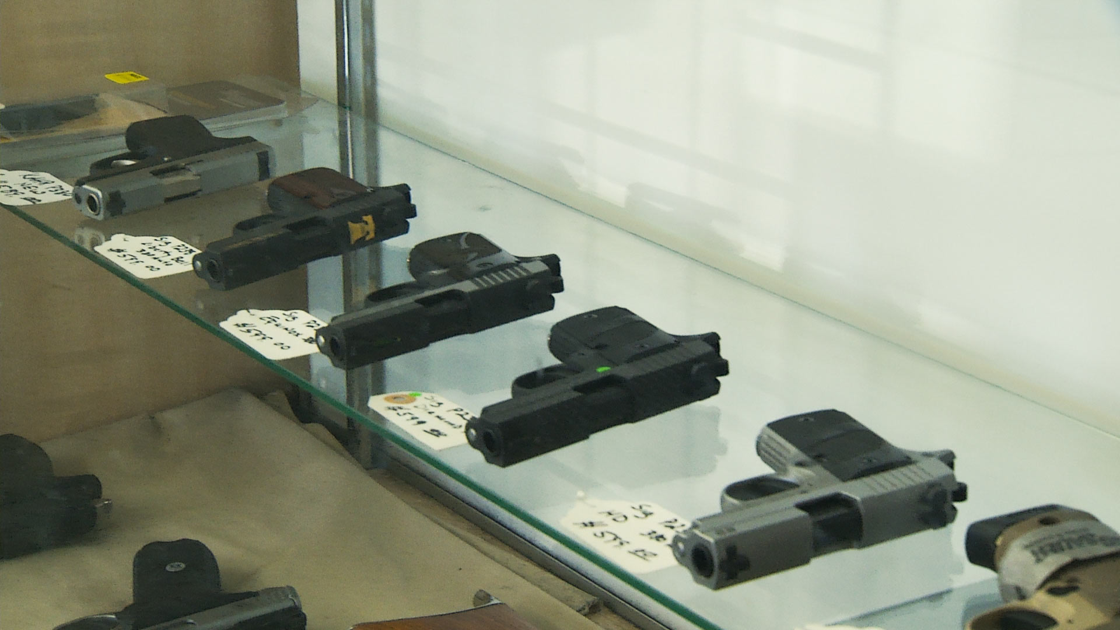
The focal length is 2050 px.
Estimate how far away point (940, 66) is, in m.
1.050
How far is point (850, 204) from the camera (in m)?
1.120
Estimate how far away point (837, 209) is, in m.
1.128
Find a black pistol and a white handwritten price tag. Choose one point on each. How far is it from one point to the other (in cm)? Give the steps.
Black pistol: at (818, 499), depth ≈ 88.0 cm
White handwritten price tag: at (626, 531), depth ≈ 91.3 cm
Gap in the image plane ≈ 8.3 cm
Depth gap = 91.3 - 88.0 = 3.3 cm
Total distance = sqrt(gap in the image plane^2 + depth gap^2) = sqrt(8.3^2 + 3.3^2) = 8.9 cm
